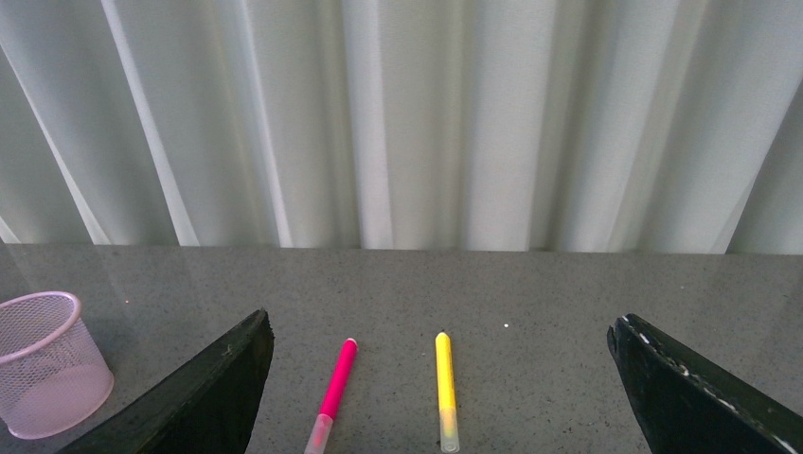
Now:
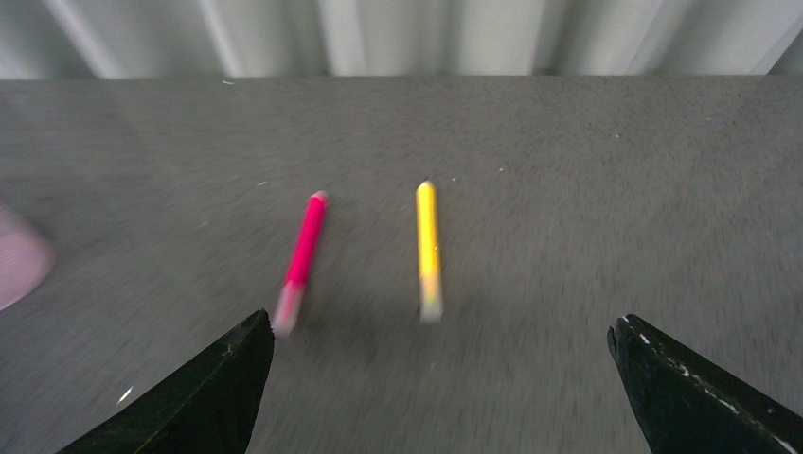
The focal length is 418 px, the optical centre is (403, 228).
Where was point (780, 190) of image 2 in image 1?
[756, 346]
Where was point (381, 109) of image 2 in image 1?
[404, 275]
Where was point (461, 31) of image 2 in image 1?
[470, 217]
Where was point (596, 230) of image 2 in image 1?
[594, 376]
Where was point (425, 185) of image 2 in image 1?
[442, 335]
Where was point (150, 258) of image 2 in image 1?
hidden
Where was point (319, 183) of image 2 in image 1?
[352, 332]
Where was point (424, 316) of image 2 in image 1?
[444, 447]
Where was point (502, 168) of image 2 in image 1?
[508, 324]
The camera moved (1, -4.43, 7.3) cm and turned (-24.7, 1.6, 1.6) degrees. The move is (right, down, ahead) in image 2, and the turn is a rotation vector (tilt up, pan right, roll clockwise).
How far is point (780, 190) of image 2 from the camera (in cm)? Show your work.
In image 1: (756, 346)
Lens distortion: too large to triangulate
Depth by eye ≈ 38.3 cm
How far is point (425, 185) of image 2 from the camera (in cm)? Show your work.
In image 1: (442, 335)
Lens distortion: small
Without the rotation = (442, 335) rotated by (24.7, -1.6, -1.6) degrees = (430, 151)
Disparity in y = 151 − 185 = -34 px
Pixels from centre = 151 − 228 = -77 px
Depth = (focal length × move down − pixels from centre × move ahead) / disparity = (418 × (-4.43) − (-77) × 7.3) / (-34) = (-1851.74 − (-562.1)) / (-34) = -1289.64 / (-34) = 37.9 cm
